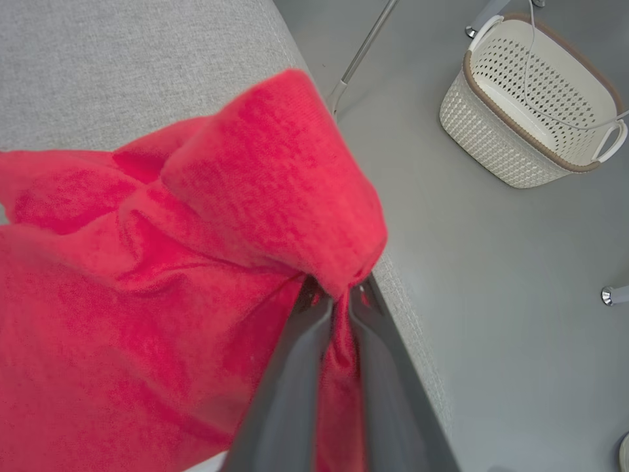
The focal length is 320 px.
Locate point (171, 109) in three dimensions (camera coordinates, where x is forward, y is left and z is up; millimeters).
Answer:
(210, 92, 82)

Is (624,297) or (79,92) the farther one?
(624,297)

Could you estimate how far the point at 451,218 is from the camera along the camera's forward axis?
2.273ft

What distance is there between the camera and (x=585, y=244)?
2.369ft

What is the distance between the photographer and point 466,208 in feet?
2.316

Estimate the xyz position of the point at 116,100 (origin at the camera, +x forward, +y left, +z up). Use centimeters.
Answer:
(20.4, 12.5, 8.6)

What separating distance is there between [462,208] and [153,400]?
2.300ft

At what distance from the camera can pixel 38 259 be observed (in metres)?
0.157

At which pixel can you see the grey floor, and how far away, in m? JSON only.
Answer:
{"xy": [499, 295], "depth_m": 0.662}

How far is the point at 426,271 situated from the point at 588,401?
0.429m

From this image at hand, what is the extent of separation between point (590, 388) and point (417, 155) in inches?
24.22

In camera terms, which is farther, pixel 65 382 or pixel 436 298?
pixel 436 298

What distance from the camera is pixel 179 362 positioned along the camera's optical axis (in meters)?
0.142

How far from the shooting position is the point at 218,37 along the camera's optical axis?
233 mm

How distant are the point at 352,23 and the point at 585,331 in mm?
918

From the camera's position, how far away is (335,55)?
0.769 metres

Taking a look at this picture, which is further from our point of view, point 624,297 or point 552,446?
point 624,297

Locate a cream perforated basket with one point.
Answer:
(499, 151)

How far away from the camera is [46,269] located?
0.514 ft
